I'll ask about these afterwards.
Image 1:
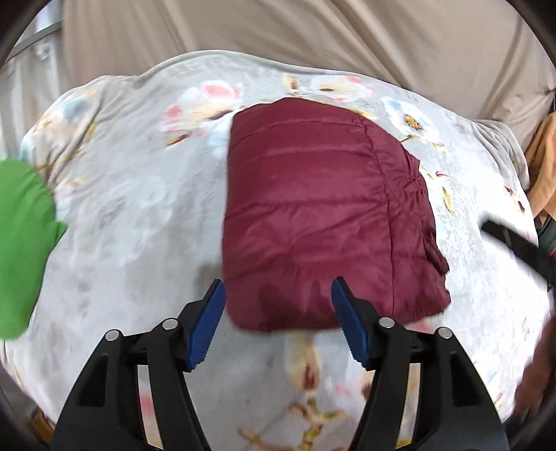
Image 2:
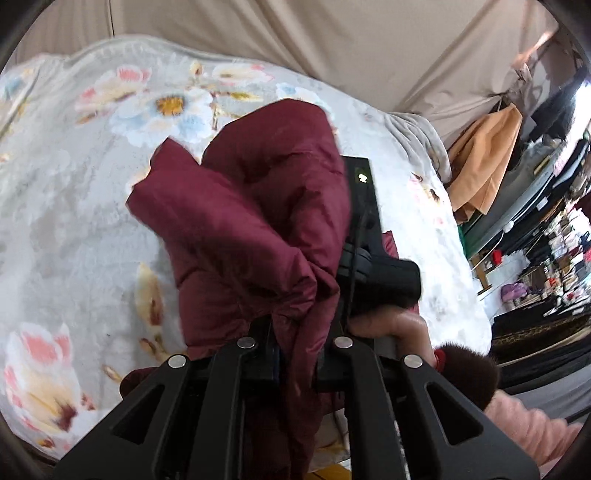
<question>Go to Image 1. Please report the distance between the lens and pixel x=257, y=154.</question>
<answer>20.7 centimetres</answer>
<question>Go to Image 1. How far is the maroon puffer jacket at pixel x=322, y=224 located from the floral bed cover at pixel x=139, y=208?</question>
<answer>27.5 centimetres</answer>
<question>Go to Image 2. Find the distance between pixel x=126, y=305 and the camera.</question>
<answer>20.9 centimetres</answer>
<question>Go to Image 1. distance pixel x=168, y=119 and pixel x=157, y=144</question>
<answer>7.1 centimetres</answer>
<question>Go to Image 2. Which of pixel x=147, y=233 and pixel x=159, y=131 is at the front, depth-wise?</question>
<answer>Pixel x=147, y=233</answer>
